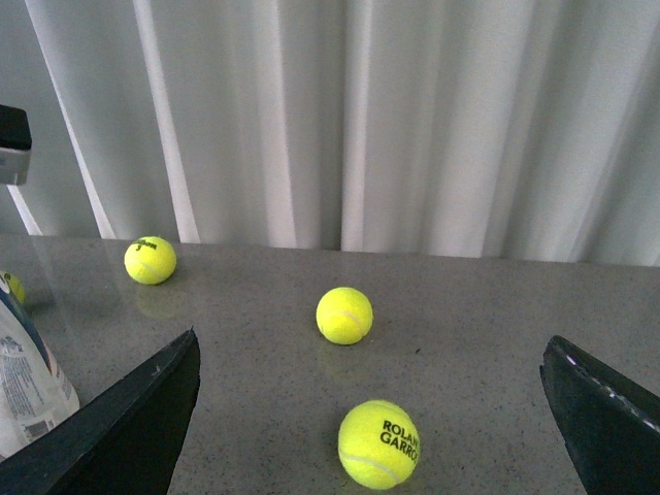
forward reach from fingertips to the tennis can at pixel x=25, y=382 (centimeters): 13
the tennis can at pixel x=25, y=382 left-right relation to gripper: left
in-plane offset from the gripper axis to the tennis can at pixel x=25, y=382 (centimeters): 23 to the left / 16 down
